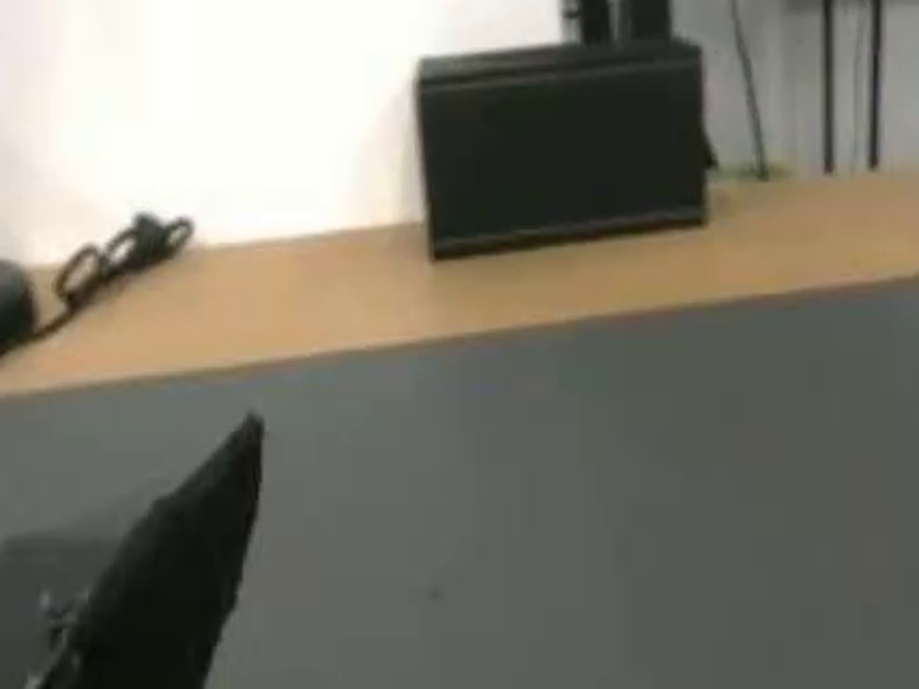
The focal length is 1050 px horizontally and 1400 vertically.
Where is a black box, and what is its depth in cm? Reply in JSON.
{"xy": [567, 142], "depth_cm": 71.9}
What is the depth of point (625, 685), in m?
0.33
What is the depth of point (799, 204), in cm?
77.7
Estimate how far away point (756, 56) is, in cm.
291.2
